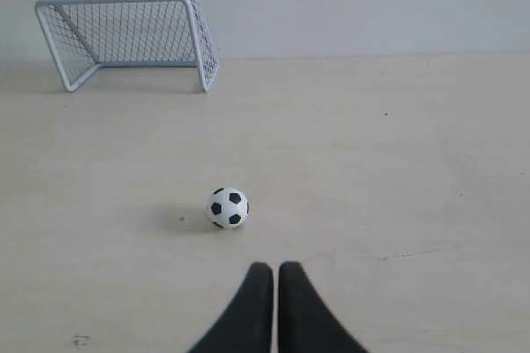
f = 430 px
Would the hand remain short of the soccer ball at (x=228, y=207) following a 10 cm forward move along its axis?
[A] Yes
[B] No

[A] Yes

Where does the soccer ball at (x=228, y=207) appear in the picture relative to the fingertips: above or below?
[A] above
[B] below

[A] above

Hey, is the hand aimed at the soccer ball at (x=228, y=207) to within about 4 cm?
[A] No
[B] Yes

[A] No

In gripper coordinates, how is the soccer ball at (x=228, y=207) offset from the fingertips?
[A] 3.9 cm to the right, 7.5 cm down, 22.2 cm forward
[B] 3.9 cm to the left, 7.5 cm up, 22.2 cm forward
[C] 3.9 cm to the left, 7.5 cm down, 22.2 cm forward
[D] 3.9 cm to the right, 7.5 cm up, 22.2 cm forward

[C] 3.9 cm to the left, 7.5 cm down, 22.2 cm forward

